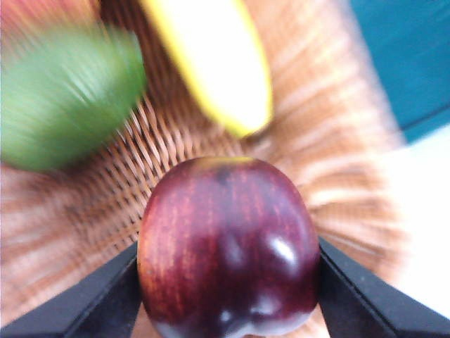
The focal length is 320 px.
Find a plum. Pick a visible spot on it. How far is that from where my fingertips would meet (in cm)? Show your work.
Where the fingertips would meet: at (232, 246), depth: about 12.3 cm
Plum: at (228, 247), depth: about 8.7 cm
Ahead = object depth - fingertip depth = 8.7 - 12.3 = -3.6 cm
Right of the fingertips: about -0.1 cm
Down from the fingertips: about -0.8 cm
Straight-line distance = sqrt(ahead^2 + right^2 + down^2) = sqrt((-3.6)^2 + (-0.1)^2 + (-0.8)^2) = 3.7 cm
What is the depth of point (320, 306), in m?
0.11
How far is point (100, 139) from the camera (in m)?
0.16
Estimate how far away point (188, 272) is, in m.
0.09
